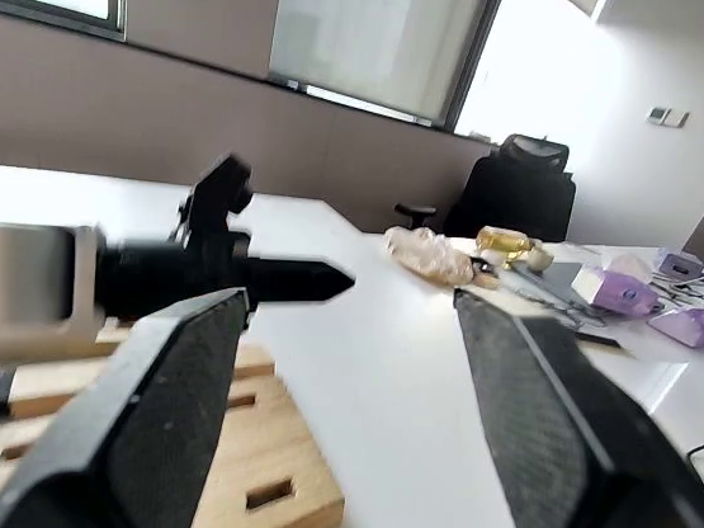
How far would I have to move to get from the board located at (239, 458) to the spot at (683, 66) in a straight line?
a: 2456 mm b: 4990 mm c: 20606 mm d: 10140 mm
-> a
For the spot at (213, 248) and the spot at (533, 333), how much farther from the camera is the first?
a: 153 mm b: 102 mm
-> a
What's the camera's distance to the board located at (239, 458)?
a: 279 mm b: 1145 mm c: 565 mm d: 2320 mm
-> a
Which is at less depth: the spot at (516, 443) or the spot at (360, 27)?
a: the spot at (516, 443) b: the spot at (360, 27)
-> a
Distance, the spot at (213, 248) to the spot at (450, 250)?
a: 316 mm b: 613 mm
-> b
